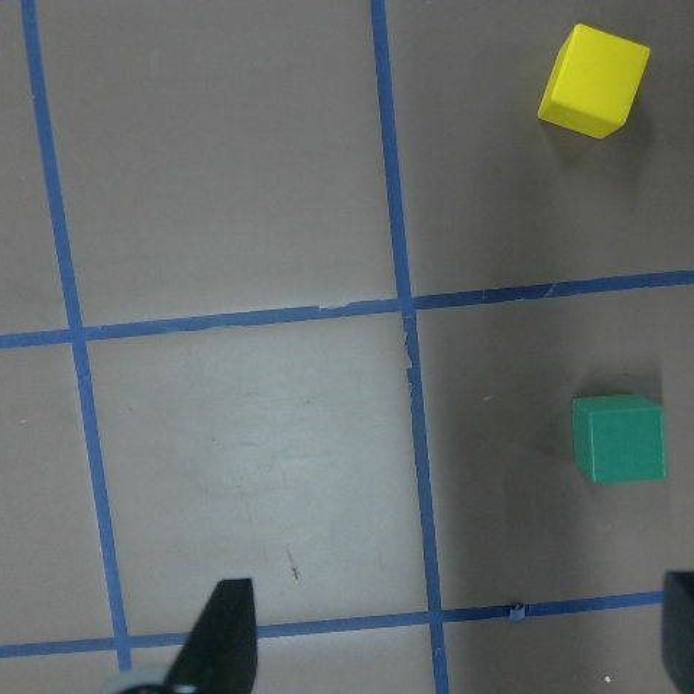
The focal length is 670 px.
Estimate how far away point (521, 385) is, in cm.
48.6
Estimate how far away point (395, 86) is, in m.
0.462
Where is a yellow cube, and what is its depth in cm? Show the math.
Position in the image: (589, 97)
Opposite edges: (552, 68), (633, 96)
Span in the image = √((633 - 552)² + (96 - 68)²) = 86 px
Real span ≈ 5.3 cm
Depth = focal length · real span / span in the image = 670 · 5.3 / 86 = 41.3 cm
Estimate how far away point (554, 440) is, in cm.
49.1
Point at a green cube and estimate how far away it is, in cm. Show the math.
Position in the image: (618, 430)
Opposite edges: (574, 441), (662, 436)
Span in the image = √((662 - 574)² + (441 - 436)²) = 88 px
Real span ≈ 5.9 cm
Depth = focal length · real span / span in the image = 670 · 5.9 / 88 = 44.9 cm
